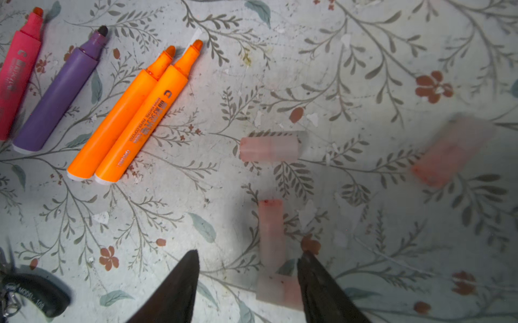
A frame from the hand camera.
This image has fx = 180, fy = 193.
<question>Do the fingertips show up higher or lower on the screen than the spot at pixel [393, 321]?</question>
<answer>Higher.</answer>
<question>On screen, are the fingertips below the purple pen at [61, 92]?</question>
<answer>Yes.</answer>
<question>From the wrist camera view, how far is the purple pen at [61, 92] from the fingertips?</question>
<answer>19.2 cm.</answer>
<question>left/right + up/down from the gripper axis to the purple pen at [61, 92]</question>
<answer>15.2 cm left, 6.6 cm up.</answer>
